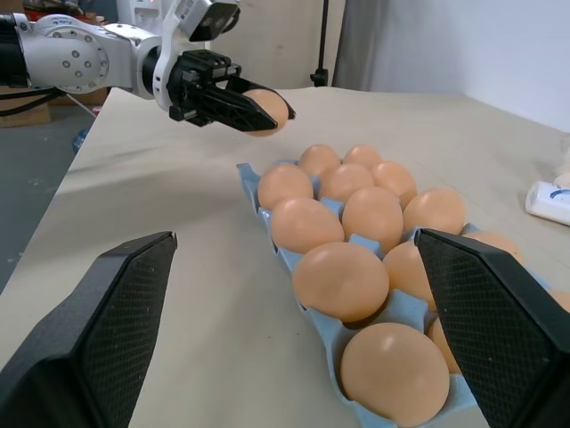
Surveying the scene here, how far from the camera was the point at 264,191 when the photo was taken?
26.3 centimetres

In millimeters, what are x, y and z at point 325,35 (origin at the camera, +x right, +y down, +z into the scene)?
(147, -574, 1138)

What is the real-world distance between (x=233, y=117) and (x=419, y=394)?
245 mm

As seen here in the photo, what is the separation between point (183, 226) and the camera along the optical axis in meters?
0.286

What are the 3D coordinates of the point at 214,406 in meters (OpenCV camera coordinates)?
(-0.031, 0.091, 0.164)

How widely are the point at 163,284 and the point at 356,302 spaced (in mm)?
113

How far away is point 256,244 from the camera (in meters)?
0.274

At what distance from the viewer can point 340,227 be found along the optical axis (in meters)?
0.235

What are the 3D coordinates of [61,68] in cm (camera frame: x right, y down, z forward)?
(-18.5, -12.1, 29.4)

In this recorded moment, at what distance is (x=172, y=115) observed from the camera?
0.325m

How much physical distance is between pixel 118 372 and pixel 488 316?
7.3 cm

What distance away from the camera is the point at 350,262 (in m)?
0.185

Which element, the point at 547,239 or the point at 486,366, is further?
the point at 547,239

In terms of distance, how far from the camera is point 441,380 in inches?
5.70

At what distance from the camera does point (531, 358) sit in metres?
0.059

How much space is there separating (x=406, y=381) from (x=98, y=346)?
0.125 metres

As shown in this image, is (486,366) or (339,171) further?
(339,171)

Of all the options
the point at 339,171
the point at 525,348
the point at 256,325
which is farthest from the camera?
the point at 339,171

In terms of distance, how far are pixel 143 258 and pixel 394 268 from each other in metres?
0.158

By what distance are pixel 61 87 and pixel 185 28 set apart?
4.89 inches

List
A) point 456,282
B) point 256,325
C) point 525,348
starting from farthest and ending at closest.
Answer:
point 256,325 > point 456,282 > point 525,348

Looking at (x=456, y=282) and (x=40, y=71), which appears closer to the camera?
(x=456, y=282)

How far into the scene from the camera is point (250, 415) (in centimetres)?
16.3
